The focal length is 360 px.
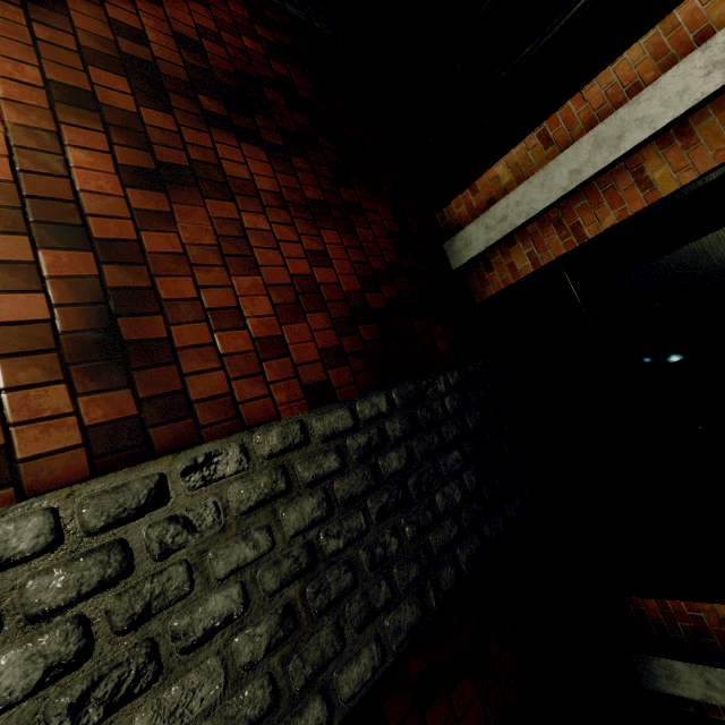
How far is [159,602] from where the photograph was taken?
130cm

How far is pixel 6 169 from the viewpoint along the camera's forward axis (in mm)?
1526

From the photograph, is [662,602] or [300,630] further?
[662,602]

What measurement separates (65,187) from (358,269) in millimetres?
1709

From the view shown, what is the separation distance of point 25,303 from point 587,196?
3.62 m

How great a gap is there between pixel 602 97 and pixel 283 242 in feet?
8.71

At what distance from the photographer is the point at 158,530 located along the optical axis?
1.37 m

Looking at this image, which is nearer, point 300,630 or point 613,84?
point 300,630

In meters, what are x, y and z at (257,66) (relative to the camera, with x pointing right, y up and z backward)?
(-0.83, 2.36, -2.88)

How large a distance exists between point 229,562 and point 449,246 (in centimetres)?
328

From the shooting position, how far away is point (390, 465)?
219cm

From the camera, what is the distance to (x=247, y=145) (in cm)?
247

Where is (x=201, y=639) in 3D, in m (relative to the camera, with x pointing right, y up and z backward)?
(-0.59, -1.02, -1.33)

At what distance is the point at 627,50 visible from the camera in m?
2.60

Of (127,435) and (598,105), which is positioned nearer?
(127,435)

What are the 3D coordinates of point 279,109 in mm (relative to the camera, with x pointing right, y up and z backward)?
(-655, 1990, -2850)

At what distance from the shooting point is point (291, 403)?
195cm

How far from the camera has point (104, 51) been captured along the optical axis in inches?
80.7

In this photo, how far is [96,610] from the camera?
3.92ft

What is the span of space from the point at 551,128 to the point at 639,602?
4086 millimetres

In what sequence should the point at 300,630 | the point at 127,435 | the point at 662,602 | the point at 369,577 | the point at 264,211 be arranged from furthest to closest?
the point at 662,602, the point at 264,211, the point at 369,577, the point at 300,630, the point at 127,435

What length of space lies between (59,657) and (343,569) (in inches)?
42.2

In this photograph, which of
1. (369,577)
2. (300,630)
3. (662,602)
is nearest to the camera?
(300,630)
